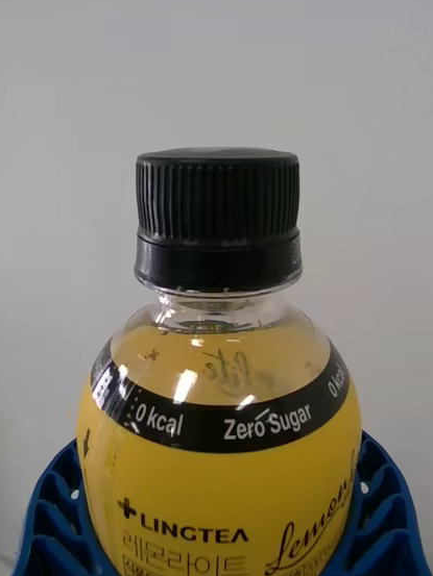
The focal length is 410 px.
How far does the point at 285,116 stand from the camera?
269mm

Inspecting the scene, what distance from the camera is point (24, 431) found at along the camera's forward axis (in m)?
0.426

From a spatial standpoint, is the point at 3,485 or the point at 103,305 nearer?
the point at 103,305

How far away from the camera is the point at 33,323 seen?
0.395m

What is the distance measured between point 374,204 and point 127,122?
0.193 m

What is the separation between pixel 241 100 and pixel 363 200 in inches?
4.21

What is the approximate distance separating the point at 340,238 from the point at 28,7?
0.311m

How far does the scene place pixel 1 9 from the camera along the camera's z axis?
0.340 m

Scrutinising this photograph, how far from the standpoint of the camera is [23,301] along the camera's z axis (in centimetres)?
39.5

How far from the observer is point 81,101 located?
0.326 m

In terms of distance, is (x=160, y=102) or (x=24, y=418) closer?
(x=160, y=102)

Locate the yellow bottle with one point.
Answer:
[220, 452]

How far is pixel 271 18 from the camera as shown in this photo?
260 mm

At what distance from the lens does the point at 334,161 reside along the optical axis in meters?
0.263

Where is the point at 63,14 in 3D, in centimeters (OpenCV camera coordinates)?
(-12.1, -21.6, 31.9)

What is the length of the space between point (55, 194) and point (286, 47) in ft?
0.723

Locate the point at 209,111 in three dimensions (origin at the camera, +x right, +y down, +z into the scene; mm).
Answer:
(-5, -125, 288)

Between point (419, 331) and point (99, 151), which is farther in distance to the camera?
point (99, 151)
